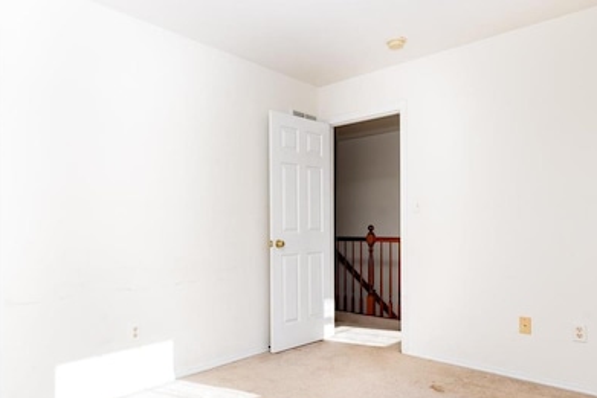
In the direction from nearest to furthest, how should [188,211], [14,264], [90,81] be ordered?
[14,264] → [90,81] → [188,211]

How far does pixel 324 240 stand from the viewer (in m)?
4.38

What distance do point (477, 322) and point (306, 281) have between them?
143 cm

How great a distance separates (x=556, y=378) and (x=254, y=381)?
2.03 metres

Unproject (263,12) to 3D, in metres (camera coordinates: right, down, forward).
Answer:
(-0.24, -1.20, 3.02)

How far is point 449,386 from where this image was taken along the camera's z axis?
3.07 m

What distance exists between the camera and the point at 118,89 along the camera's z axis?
114 inches

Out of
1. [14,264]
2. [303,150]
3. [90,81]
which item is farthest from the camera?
[303,150]

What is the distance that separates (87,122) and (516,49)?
2.96 m

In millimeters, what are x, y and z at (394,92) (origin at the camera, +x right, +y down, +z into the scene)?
(805, -905, 4054)

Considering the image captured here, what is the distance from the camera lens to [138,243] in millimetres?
2941

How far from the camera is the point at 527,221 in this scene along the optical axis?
10.9ft

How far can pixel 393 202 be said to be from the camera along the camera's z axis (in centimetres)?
682

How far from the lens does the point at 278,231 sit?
3.89 meters

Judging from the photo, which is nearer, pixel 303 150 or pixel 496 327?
pixel 496 327

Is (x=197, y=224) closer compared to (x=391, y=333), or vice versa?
(x=197, y=224)

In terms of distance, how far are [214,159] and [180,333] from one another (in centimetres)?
133

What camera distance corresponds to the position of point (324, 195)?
14.6ft

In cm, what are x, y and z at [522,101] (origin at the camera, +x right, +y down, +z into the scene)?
(156, -67, 339)

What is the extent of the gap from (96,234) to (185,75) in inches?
53.1

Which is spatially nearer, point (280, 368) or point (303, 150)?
point (280, 368)

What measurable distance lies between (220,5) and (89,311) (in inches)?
81.5

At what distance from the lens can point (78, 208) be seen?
263 centimetres
